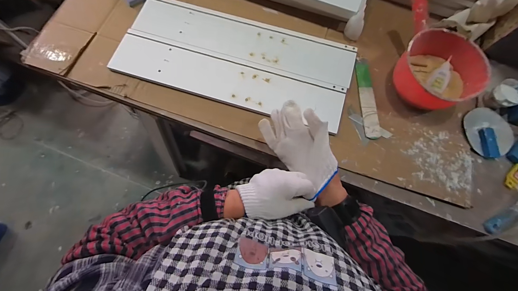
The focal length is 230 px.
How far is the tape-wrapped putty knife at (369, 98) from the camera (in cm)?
53.4
